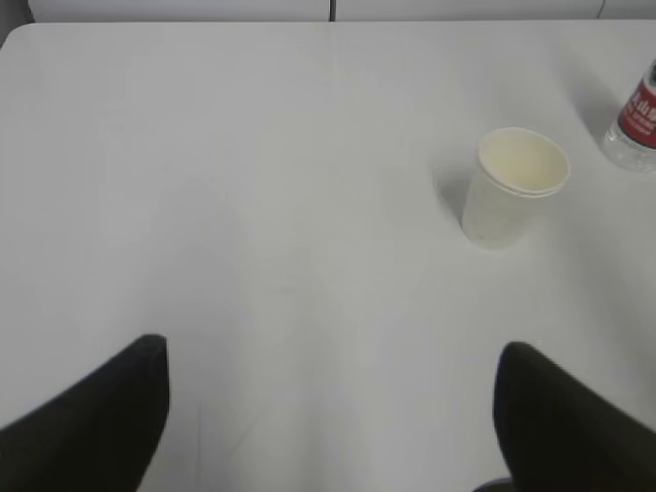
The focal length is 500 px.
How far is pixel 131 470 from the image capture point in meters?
0.10

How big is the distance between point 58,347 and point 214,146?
241 millimetres

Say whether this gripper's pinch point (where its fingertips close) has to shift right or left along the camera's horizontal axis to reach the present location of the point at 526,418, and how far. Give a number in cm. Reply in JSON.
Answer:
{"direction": "right", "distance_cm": 3.8}

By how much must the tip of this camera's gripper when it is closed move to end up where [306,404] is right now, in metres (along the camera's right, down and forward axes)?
(-0.019, 0.089, 0.235)

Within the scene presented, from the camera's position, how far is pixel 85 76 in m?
0.58

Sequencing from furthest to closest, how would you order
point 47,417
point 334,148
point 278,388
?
point 334,148 → point 278,388 → point 47,417

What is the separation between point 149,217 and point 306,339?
0.614ft

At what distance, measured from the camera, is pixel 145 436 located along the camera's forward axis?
106mm

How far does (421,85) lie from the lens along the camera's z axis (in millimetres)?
605

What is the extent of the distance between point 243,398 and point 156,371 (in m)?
0.26

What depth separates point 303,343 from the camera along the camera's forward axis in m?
0.39

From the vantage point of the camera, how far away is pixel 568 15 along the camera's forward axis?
0.72 meters

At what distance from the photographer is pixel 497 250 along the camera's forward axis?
45.2 cm

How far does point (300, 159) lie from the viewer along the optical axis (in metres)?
0.51

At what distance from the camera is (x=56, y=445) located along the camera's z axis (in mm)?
74

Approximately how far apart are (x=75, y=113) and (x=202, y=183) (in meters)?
0.18

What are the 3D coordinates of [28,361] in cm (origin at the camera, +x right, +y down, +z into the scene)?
(-21.9, 9.4, 36.6)

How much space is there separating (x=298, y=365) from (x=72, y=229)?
0.777 ft

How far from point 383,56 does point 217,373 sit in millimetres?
450

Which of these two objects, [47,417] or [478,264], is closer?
[47,417]

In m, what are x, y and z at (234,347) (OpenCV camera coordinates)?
(-0.073, 0.088, 0.380)

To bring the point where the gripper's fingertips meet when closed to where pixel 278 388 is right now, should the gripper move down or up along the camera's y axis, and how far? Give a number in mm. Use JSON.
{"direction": "down", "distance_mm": 80}

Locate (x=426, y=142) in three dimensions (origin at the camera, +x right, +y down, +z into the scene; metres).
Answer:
(0.103, -0.095, 0.539)

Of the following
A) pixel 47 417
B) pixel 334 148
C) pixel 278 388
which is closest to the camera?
pixel 47 417

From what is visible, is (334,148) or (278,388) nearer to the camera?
(278,388)

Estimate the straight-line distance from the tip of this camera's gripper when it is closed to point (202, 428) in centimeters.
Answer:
25.9

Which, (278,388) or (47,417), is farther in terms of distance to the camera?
(278,388)
